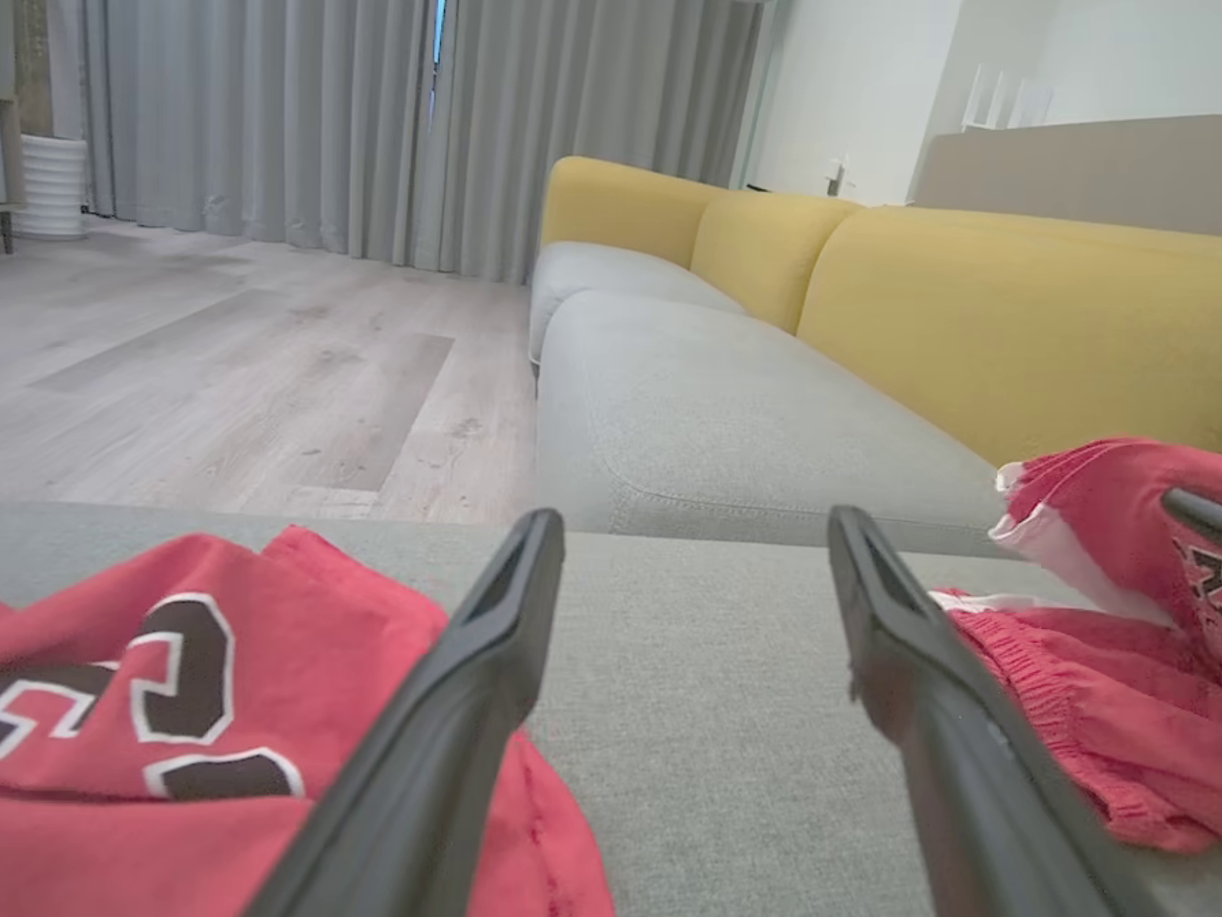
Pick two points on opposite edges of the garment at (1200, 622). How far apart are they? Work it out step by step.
Physical size ≈ 15.3 cm
Endpoints: (1176, 848), (1219, 456)
Size in pixels = √((1219 − 1176)² + (848 − 456)²) = 394 px
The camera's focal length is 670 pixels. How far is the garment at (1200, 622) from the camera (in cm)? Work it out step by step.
Distance = focal length × physical size ÷ size in pixels = 670 × 15.3 ÷ 394 = 26.0 cm
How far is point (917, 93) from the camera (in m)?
1.819
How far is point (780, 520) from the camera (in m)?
0.633
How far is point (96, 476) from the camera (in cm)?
103.1
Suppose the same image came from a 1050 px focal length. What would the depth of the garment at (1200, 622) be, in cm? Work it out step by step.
Distance = focal length × physical size ÷ size in pixels = 1050 × 15.3 ÷ 394 = 40.8 cm
